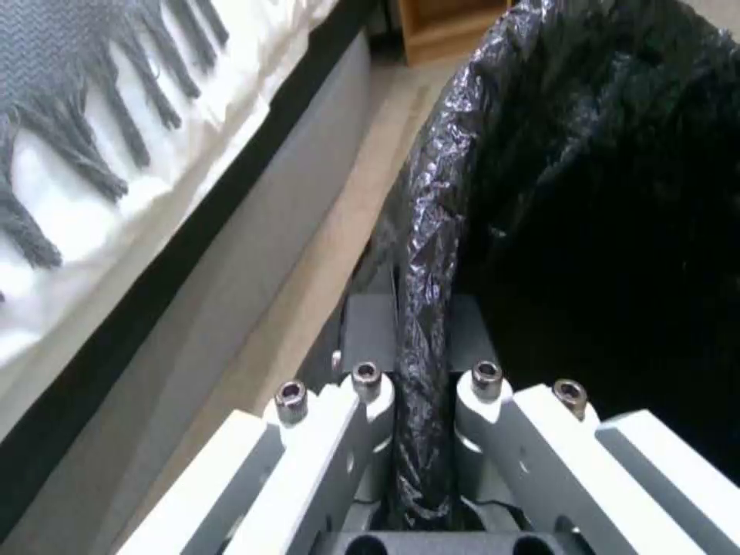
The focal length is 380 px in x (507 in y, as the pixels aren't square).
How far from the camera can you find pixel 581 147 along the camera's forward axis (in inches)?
6.22

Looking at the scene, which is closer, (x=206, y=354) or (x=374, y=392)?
(x=374, y=392)

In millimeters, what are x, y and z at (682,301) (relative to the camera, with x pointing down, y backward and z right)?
(8, -191, 157)

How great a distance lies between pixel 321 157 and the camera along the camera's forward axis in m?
0.954

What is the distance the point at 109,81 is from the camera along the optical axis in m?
0.410

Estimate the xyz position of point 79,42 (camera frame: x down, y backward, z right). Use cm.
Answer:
(-18.2, -38.4, -29.8)

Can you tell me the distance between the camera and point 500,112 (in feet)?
0.406

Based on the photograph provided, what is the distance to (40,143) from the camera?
353mm

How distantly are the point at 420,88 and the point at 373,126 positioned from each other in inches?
9.35

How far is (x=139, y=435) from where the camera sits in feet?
1.809

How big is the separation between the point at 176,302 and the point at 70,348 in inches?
7.65

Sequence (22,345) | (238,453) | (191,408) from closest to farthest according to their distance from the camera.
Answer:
(238,453), (22,345), (191,408)

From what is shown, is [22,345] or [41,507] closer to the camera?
[22,345]

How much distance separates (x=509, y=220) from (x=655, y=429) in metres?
0.101

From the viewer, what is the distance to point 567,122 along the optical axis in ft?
0.499

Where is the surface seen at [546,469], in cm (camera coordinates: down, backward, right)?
(2.7, -7.2, 3.3)

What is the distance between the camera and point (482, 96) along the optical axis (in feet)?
0.382

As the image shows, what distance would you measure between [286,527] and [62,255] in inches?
16.20

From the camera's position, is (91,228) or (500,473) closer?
(500,473)

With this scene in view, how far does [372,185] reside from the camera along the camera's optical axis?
1.016 m

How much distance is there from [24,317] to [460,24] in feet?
5.037

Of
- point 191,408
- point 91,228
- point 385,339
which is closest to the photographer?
point 385,339

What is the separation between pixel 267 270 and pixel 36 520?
45.2cm
